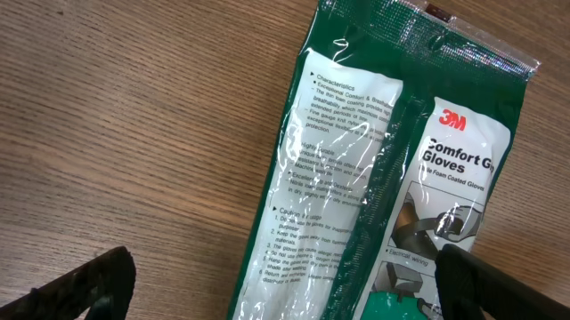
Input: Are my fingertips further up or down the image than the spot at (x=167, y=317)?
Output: In the image, the fingertips appear further up.
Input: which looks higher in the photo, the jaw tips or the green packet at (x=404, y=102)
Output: The green packet at (x=404, y=102) is higher in the photo.
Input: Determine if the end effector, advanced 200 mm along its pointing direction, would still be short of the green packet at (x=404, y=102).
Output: no
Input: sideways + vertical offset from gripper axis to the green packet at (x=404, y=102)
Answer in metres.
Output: The gripper should go 0.063 m to the right and 0.033 m up.
